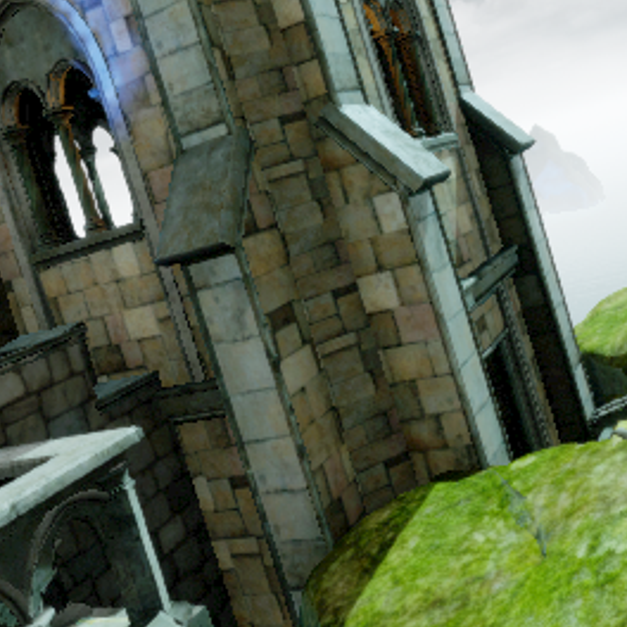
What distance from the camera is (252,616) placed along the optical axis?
9.90 metres

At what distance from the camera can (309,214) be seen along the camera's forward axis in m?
8.53

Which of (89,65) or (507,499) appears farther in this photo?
(89,65)

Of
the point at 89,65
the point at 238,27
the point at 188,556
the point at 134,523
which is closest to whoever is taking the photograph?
the point at 134,523

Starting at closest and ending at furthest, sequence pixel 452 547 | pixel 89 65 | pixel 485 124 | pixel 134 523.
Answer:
pixel 134 523 → pixel 452 547 → pixel 89 65 → pixel 485 124

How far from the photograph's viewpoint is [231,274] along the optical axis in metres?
7.98

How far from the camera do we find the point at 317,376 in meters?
8.61

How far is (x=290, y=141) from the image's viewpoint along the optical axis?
8410 millimetres

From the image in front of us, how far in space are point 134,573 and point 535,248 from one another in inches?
323

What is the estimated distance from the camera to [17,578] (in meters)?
4.81

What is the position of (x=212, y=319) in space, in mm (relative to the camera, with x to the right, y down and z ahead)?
(-1002, 3, 8267)

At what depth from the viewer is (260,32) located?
8.22m

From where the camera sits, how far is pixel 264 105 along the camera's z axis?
27.3 ft

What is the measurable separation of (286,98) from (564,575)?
554cm

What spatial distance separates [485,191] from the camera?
38.7 ft

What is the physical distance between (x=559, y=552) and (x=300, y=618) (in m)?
3.17

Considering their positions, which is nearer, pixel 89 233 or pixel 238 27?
pixel 238 27

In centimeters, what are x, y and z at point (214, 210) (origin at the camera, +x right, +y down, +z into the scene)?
(-95, -108, 776)

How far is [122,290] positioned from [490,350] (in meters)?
4.86

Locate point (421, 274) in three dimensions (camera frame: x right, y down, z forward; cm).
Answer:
(121, -46, 828)

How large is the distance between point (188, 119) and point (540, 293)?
639 cm

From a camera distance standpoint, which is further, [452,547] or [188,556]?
[188,556]

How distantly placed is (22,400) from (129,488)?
3.18m
